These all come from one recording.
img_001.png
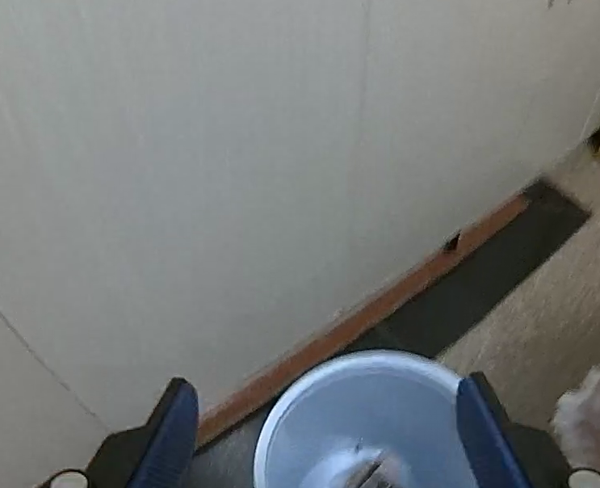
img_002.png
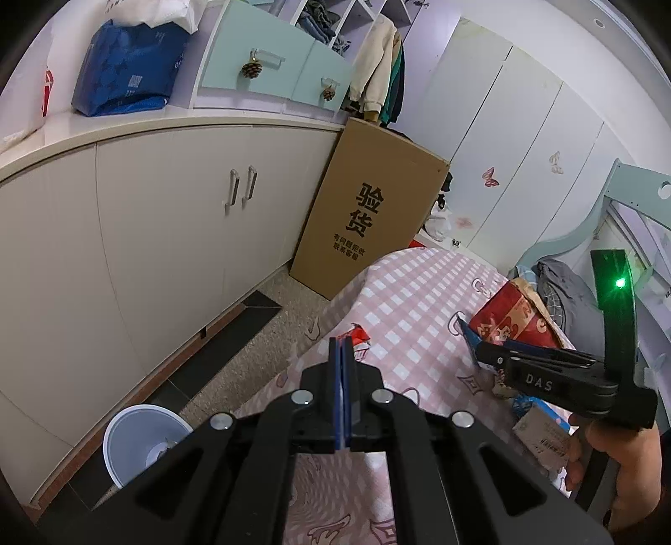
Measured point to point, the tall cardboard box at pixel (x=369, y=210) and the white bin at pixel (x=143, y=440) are one thousand one hundred twenty-two millimetres apart.
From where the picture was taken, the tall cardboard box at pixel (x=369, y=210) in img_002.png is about one thousand nineteen millimetres away.
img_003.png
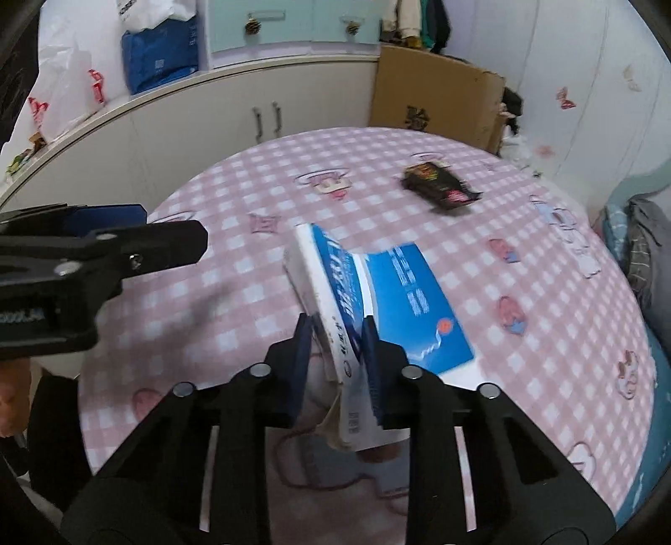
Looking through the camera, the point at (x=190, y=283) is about one hundred fifty-two millimetres away.
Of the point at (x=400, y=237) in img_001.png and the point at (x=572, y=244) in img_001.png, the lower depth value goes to the point at (x=400, y=237) in img_001.png.
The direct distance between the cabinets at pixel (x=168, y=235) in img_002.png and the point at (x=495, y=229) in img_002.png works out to one thousand seven hundred forty-two millimetres.
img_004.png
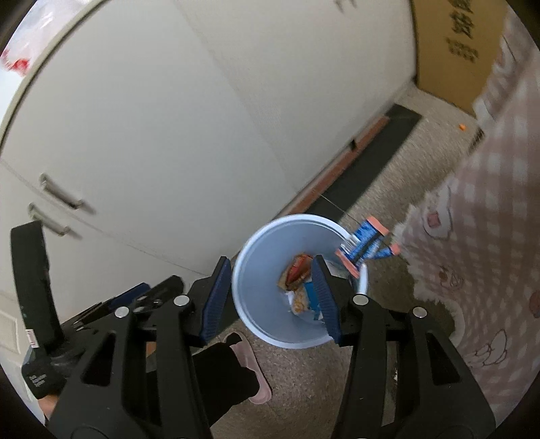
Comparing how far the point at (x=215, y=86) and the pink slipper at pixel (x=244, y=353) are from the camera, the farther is the pink slipper at pixel (x=244, y=353).
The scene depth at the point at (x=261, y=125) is four hundred fourteen millimetres.
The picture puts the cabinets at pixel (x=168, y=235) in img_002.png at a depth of four hundred seventy-one millimetres.
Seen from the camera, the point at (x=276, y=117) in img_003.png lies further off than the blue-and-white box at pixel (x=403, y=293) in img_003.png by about five hundred seventy millimetres.
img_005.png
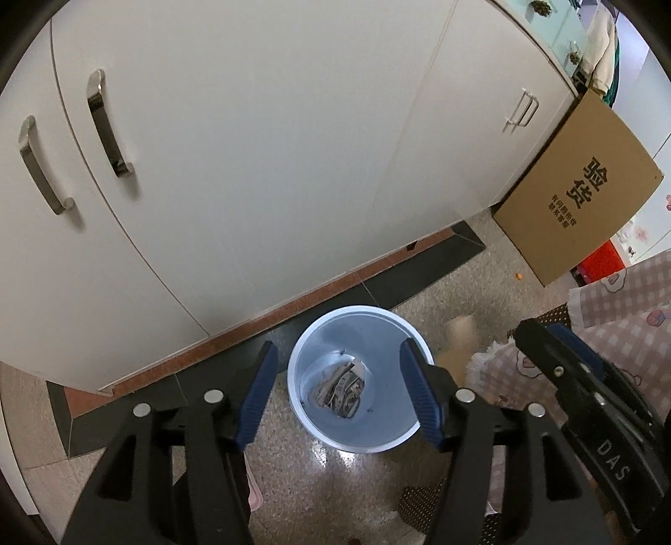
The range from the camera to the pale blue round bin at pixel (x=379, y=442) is three hundred forty-nine millimetres.
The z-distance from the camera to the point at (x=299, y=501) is four hundred forty-seven millimetres.
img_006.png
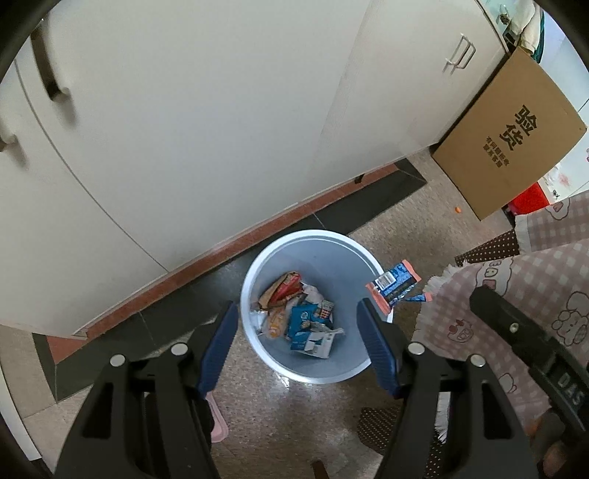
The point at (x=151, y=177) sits two hundred thirty-three millimetres from the camera.
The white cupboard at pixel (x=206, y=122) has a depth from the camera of two hundred twenty millimetres.
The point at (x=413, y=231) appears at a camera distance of seven hundred forty-seven millimetres.
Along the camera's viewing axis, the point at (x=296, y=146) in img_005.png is two hundred fifty-two millimetres out.
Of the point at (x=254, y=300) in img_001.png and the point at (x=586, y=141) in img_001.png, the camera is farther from the point at (x=586, y=141) in img_001.png.
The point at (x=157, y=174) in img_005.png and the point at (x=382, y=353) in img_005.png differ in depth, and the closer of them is the point at (x=157, y=174) in img_005.png.
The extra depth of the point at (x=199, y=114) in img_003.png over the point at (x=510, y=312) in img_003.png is three hundred seventy-seven millimetres.
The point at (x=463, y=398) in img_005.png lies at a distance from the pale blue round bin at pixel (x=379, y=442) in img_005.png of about three hundred fifty-five millimetres.
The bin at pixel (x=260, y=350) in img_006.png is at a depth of two hundred eighty-eight millimetres.
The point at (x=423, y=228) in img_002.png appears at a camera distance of one thousand four hundred sixty-five millimetres.
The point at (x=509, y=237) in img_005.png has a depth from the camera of one thousand twenty-four millimetres.
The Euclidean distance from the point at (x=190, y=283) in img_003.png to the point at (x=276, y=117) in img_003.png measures seven hundred twenty-six millimetres.
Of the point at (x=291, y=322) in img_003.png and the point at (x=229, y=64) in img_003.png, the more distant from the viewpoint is the point at (x=229, y=64) in img_003.png.
